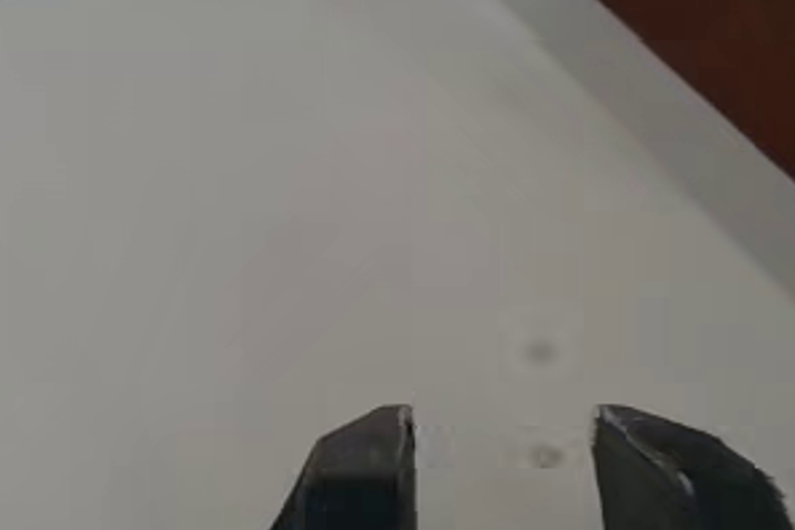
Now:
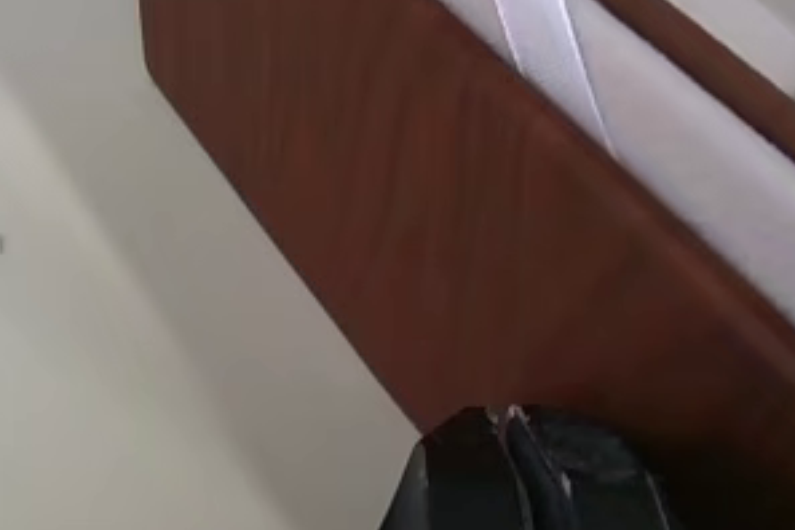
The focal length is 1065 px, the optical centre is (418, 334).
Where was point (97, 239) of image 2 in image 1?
[568, 88]
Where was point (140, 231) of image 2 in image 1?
[596, 84]
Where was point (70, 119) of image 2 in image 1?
[533, 13]
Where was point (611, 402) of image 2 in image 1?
out of view
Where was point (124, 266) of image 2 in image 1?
[590, 105]
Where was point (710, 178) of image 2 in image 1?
out of view
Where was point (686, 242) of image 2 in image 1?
out of view
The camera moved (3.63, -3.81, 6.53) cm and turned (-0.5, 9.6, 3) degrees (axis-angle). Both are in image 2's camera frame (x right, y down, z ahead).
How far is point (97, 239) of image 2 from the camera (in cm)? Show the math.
In image 1: (568, 88)
Lens distortion: small
With the camera's turn undone = (568, 88) rotated by (0.5, -9.6, -3) degrees = (376, 77)
Shift in x = 376 - 97 = 279 px
Pixels from centre = 376 - 418 = -42 px
Depth = (focal length * move right - pixels from centre * move ahead) / shift = (1065 * 3.63 - (-42) * 6.53) / 279 = (3865.95 - (-274.26)) / 279 = 4140.21 / 279 = 14.8 cm
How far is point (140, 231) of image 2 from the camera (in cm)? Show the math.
In image 1: (596, 84)
Lens distortion: small
With the camera's turn undone = (596, 84) rotated by (0.5, -9.6, -3) degrees = (403, 73)
Shift in x = 403 - 140 = 263 px
Pixels from centre = 403 - 418 = -15 px
Depth = (focal length * move right - pixels from centre * move ahead) / shift = (1065 * 3.63 - (-15) * 6.53) / 263 = (3865.95 - (-97.95)) / 263 = 3963.9 / 263 = 15.1 cm
